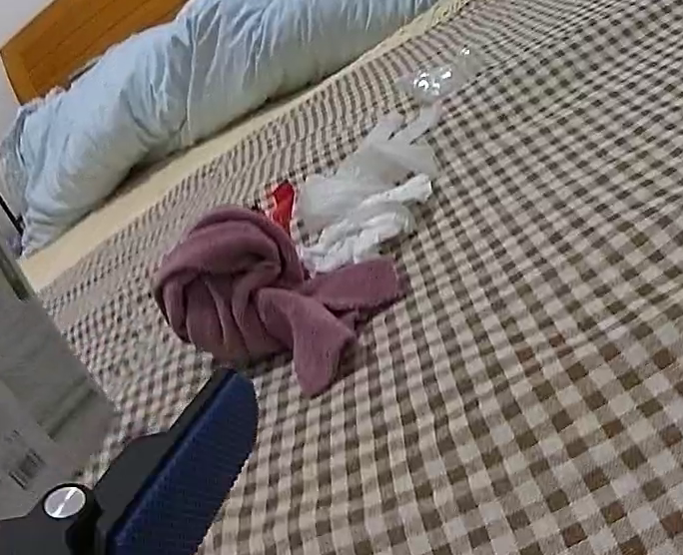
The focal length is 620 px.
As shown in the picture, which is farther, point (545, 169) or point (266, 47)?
point (266, 47)

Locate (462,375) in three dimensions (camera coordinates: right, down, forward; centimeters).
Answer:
(4.6, 3.8, 23.3)

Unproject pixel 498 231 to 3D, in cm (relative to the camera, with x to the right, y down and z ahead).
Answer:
(7.9, -2.3, 30.3)

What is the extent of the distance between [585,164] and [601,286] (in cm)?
10.7

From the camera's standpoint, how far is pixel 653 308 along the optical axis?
0.195 m

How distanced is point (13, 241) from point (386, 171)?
188.5 cm

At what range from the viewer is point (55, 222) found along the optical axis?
1347 mm

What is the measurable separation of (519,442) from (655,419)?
0.045 metres

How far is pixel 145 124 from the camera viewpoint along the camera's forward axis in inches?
45.33

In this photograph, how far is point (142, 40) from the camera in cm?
119.9

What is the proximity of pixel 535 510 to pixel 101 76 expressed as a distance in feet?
4.309

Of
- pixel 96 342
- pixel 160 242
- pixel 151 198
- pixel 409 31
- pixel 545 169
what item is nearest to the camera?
pixel 545 169

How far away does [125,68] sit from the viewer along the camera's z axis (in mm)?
1156

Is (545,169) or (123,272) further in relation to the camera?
(123,272)

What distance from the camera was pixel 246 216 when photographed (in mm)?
348

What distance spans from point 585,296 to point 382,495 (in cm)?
10.8

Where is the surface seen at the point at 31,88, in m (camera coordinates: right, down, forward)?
(-1.172, -0.618, 1.973)

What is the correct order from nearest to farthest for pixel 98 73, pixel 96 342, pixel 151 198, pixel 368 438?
pixel 368 438, pixel 96 342, pixel 151 198, pixel 98 73

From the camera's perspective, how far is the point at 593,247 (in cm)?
24.5

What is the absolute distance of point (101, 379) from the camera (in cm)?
46.5

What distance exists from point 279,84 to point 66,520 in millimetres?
944

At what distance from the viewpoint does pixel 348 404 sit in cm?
26.6
